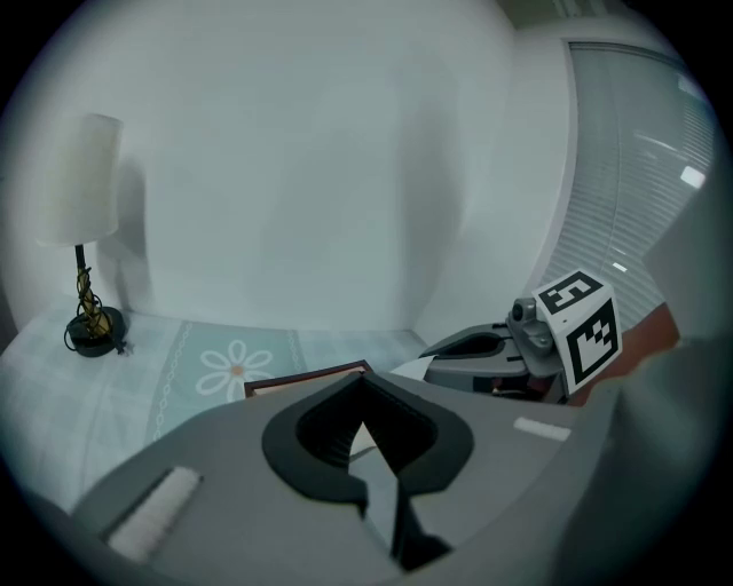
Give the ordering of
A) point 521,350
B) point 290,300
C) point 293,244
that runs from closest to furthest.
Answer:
point 521,350 → point 293,244 → point 290,300

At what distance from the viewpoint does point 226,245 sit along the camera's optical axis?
0.29m

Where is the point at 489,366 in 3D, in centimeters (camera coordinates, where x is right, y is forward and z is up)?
(10.8, 12.5, -6.5)

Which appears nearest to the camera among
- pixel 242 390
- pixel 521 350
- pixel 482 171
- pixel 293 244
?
pixel 521 350

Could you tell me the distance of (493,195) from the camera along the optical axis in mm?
481

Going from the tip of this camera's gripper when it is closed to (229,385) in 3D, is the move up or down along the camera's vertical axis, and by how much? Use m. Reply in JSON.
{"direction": "down", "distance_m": 0.111}

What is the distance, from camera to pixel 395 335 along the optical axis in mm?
623

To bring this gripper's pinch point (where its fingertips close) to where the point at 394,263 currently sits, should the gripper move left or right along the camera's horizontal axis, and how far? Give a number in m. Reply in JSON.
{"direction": "right", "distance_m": 0.078}

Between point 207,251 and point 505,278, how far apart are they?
0.77 m

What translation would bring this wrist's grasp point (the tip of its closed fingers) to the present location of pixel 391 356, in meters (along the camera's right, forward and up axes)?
(0.068, 0.391, -0.142)

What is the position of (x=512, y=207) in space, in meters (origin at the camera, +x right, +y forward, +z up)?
(0.475, 0.427, 0.275)

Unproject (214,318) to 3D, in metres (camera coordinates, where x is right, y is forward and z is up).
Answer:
(-0.359, 0.331, -0.063)

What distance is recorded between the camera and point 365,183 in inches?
14.16

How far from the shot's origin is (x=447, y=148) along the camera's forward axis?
39.3 centimetres

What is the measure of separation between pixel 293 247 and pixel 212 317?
0.26 metres

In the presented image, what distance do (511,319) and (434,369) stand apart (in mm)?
101

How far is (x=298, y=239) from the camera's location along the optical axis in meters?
0.35

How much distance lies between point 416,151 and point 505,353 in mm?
484

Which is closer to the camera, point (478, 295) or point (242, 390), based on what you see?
point (242, 390)

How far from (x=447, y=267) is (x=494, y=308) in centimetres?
23.2

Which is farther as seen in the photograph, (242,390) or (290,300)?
(290,300)

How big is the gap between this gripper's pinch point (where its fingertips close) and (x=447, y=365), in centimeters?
8.2

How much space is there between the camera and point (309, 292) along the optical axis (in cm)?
42.6

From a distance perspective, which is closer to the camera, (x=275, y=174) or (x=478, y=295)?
(x=275, y=174)

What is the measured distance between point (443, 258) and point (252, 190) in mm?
610

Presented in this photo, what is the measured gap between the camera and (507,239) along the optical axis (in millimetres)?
442

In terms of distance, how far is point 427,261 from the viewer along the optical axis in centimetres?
57.2
